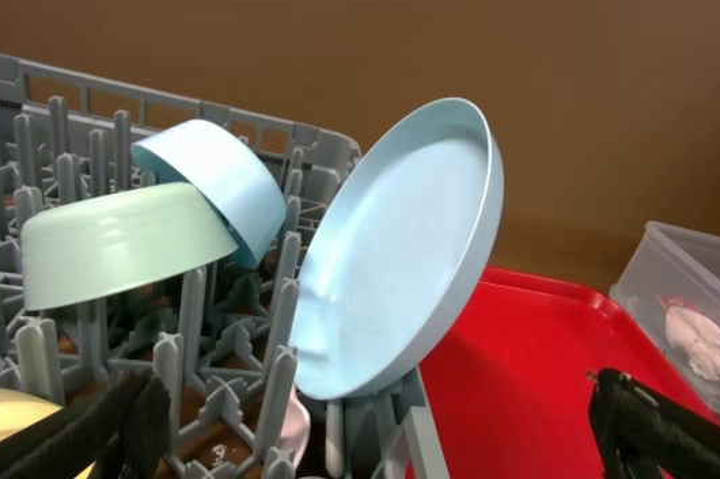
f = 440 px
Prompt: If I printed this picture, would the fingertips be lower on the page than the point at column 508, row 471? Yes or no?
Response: No.

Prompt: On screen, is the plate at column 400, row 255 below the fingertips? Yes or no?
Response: No.

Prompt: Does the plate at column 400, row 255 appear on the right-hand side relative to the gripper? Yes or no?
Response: yes

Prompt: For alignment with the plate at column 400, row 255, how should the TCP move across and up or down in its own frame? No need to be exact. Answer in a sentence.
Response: It's 13 millimetres right and 60 millimetres down in the gripper's frame.

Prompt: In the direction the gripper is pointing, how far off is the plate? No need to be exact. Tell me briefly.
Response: About 171 millimetres, forward only.

